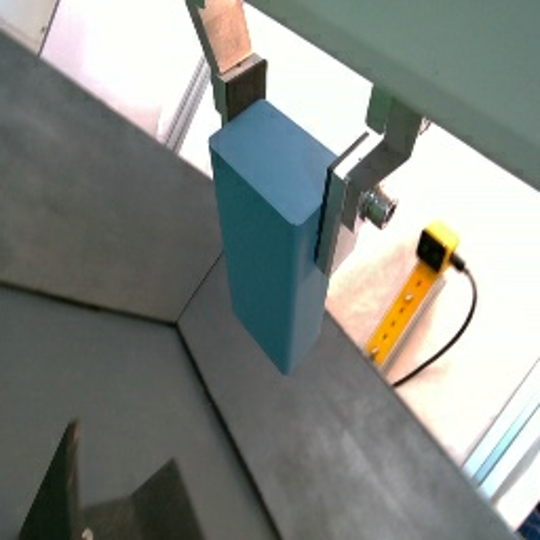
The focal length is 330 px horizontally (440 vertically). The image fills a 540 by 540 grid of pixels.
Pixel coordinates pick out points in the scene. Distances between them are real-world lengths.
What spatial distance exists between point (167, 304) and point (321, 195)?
41.6 cm

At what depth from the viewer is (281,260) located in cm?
12.6

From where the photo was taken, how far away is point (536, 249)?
449 millimetres

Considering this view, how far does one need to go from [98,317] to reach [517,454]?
52.4 centimetres

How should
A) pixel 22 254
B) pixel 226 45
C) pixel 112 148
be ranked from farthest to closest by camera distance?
pixel 112 148
pixel 22 254
pixel 226 45

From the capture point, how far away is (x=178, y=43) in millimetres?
957

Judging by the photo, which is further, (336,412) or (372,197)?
(336,412)

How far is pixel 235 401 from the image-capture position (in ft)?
1.408

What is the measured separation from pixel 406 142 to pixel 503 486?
1.468 feet

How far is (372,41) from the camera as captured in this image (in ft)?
0.225

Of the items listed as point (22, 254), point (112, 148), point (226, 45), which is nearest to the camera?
point (226, 45)

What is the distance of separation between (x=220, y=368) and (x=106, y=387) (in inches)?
6.10

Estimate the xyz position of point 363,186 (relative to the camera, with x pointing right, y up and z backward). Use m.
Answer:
(0.030, 0.019, -0.099)

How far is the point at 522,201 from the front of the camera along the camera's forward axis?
46.8cm

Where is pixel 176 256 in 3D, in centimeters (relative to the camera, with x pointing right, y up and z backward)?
(-13.6, 1.9, -51.3)

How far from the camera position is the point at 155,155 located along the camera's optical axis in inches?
19.66

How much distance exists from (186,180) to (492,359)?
0.497 meters

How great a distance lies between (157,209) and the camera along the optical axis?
0.493 metres

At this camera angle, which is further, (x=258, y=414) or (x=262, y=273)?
(x=258, y=414)

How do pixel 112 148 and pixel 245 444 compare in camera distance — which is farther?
pixel 112 148

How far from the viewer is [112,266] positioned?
43.3cm

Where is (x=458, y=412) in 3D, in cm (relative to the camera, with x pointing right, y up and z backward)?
(27.7, -14.9, -46.4)

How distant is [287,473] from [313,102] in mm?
605
